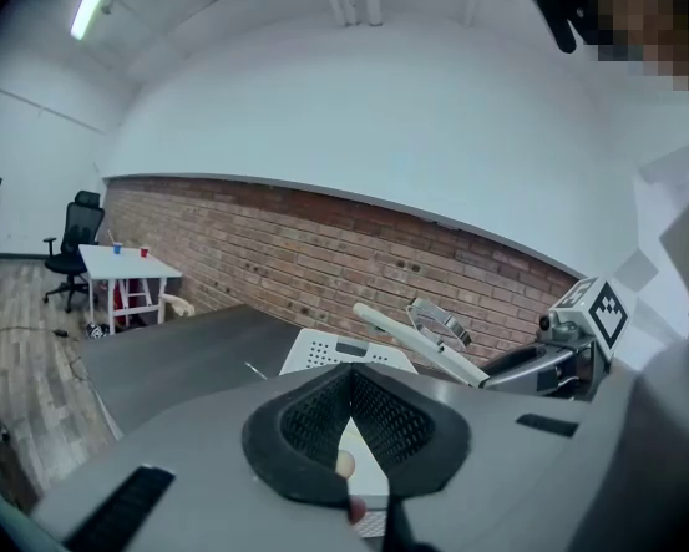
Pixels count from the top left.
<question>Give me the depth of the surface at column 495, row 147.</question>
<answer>601 mm.</answer>
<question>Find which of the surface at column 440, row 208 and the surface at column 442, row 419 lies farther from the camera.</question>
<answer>The surface at column 440, row 208.</answer>
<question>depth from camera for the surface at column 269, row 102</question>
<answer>808 mm.</answer>
